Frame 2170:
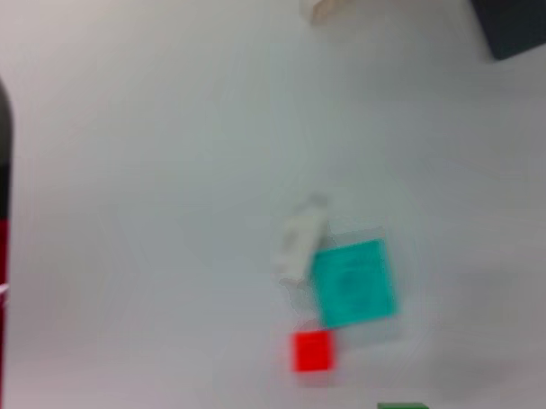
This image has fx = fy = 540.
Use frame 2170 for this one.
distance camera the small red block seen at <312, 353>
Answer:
22.8 cm
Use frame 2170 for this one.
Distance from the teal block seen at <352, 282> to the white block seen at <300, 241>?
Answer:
2.8 cm
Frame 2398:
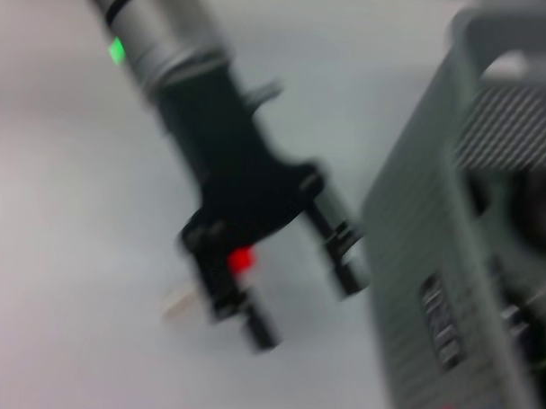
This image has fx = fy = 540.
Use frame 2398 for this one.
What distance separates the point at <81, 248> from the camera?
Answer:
42.1 cm
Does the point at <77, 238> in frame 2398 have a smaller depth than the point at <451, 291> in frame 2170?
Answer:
No
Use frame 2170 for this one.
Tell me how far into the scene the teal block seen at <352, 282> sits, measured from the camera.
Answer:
23.2 cm
